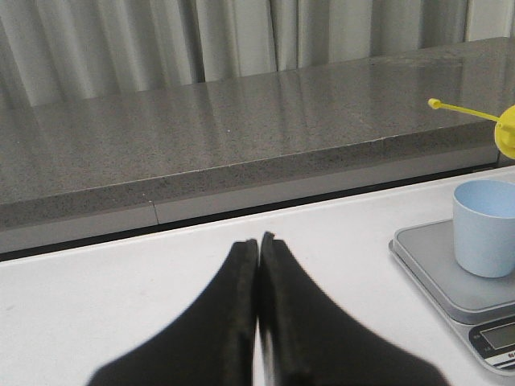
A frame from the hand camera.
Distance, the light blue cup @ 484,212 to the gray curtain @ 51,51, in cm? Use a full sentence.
Between the light blue cup @ 484,212 and the gray curtain @ 51,51, the distance is 108.9 cm.
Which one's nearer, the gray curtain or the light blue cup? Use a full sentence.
Of the two, the gray curtain and the light blue cup, the one nearest the camera is the light blue cup.
